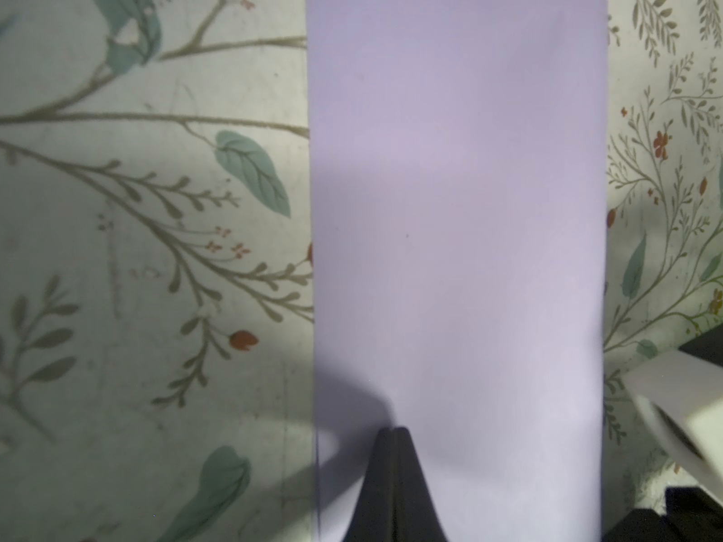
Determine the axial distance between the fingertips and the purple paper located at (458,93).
0.049 meters.
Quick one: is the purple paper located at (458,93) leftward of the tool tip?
No.
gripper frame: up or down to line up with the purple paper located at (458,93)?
Up.
